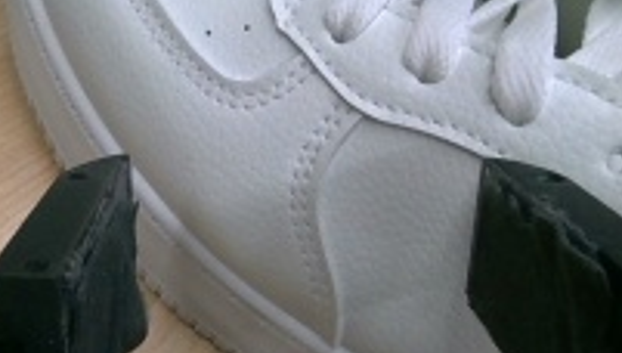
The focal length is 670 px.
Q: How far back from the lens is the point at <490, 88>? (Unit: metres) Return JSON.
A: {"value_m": 0.111}
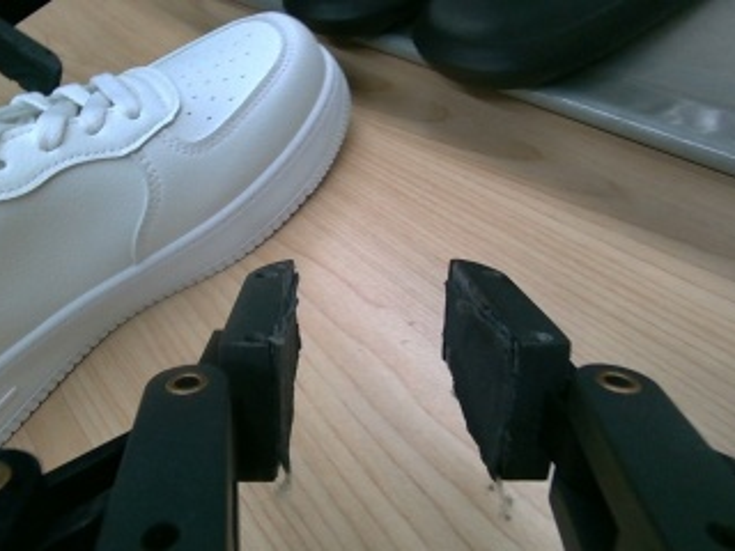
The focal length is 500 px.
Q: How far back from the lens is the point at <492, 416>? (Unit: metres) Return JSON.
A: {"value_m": 0.081}
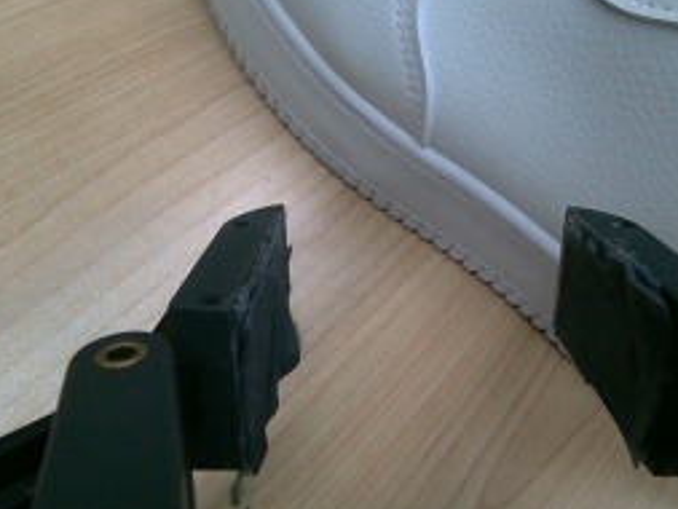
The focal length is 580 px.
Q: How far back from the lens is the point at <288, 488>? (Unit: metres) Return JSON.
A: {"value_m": 0.134}
